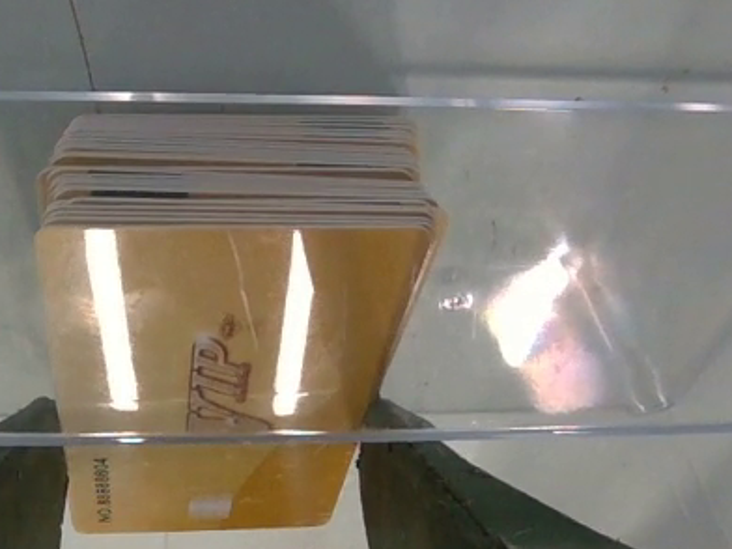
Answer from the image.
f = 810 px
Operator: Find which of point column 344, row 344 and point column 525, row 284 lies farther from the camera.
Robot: Point column 525, row 284 lies farther out.
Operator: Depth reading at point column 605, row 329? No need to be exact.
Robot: It's 18 cm away.
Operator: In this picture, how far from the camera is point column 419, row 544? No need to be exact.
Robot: 10 cm, roughly.
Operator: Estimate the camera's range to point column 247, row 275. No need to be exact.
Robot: 11 cm.
